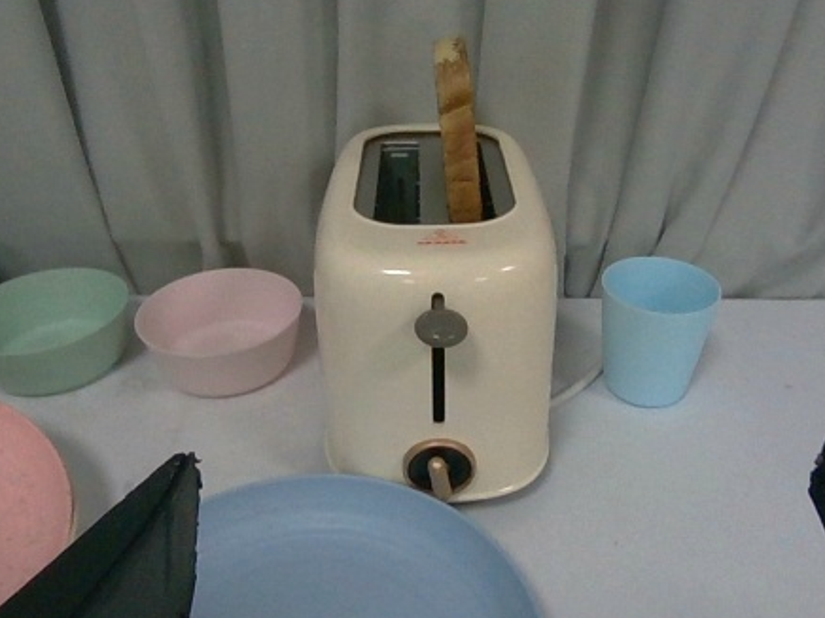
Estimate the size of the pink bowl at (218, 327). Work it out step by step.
True size ≈ 11.4 cm
Opposite edges: (139, 332), (296, 332)
Size in pixels = 296 - 139 = 157 px
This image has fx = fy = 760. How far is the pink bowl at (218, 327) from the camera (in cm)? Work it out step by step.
Distance = focal length · true size / size in pixels = 760 · 11.4 / 157 = 55.2 cm
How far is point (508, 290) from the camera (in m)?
0.363
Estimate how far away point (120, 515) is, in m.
0.087
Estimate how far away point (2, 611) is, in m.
0.074
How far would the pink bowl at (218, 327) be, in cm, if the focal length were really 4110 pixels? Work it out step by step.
Distance = focal length · true size / size in pixels = 4110 · 11.4 / 157 = 298.4 cm
